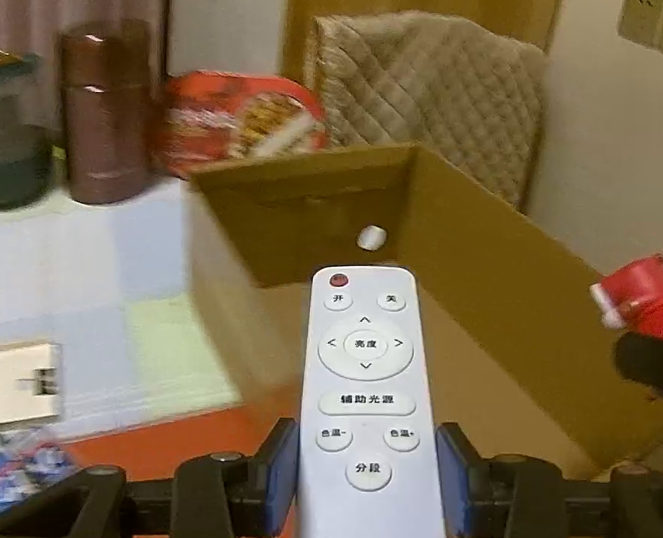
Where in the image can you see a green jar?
[1, 136]

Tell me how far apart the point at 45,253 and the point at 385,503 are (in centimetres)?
48.5

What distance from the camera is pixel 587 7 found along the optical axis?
81.6 centimetres

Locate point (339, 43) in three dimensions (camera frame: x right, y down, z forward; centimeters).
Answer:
(0.6, -29.0, 68.8)

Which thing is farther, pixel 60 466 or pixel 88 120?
pixel 88 120

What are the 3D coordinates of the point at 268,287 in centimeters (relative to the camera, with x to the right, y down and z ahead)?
(-5.6, 1.6, 49.8)

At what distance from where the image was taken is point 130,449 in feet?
1.139

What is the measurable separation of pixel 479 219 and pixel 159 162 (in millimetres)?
412

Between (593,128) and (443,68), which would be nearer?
(443,68)

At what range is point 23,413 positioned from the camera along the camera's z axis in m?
0.353

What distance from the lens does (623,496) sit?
8.0 centimetres

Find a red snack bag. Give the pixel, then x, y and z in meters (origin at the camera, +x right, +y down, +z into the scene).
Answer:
(243, 120), at (-0.102, -0.170, 0.631)

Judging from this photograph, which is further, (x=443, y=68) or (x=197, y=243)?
(x=443, y=68)

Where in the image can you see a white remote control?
(367, 414)

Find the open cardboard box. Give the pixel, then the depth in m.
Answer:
(303, 188), 0.458 m

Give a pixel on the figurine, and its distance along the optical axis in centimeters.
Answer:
[661,309], 19.6 centimeters

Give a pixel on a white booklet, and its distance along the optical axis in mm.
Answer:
(5, 388), 367 mm

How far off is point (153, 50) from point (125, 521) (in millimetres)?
572

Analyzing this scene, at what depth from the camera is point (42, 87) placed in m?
0.539

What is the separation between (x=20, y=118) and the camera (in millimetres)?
528

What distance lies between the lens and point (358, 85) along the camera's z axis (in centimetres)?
73.2

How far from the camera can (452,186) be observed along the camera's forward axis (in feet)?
1.511

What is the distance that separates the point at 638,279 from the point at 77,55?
0.539 metres
